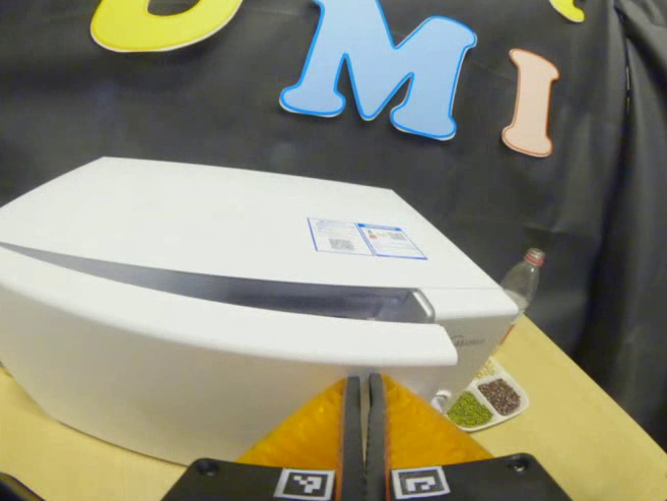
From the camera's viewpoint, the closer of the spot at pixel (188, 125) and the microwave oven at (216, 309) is the microwave oven at (216, 309).
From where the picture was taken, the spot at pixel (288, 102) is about 0.528 m away.
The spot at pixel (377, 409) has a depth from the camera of 0.110 m.
